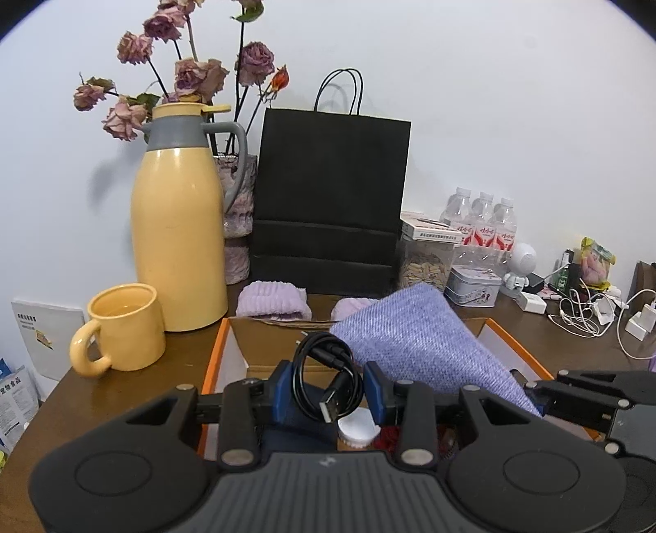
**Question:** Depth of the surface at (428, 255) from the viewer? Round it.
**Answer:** Close to 0.54 meters.

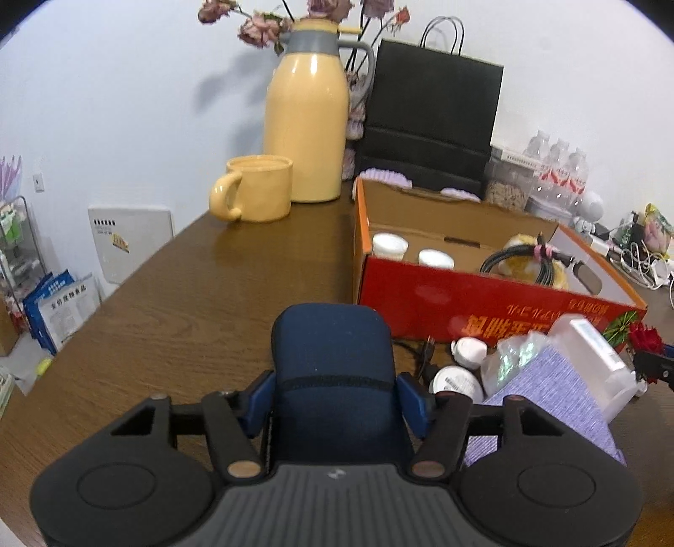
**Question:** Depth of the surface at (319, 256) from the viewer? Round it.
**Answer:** Close to 0.35 meters.

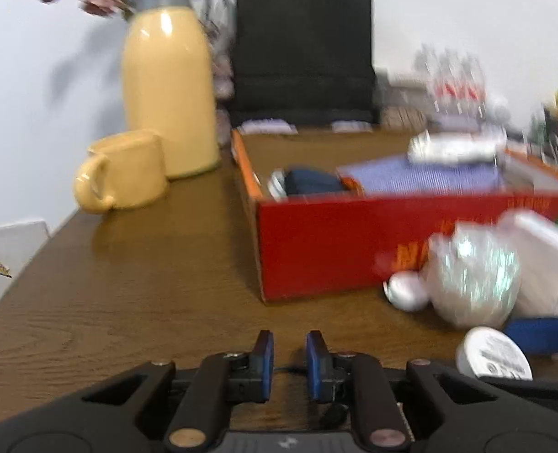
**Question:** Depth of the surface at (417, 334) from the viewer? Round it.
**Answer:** Close to 0.19 meters.

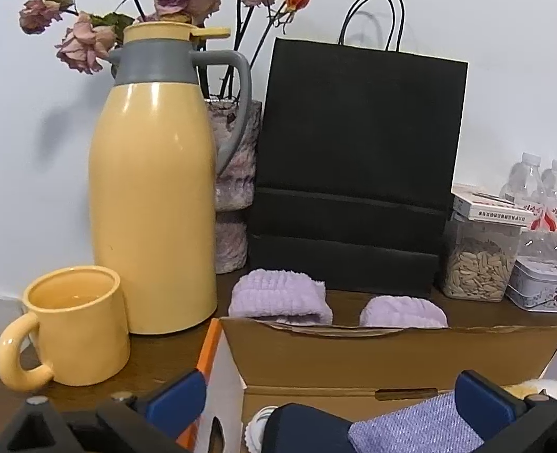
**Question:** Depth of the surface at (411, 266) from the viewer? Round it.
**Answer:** Close to 0.50 meters.

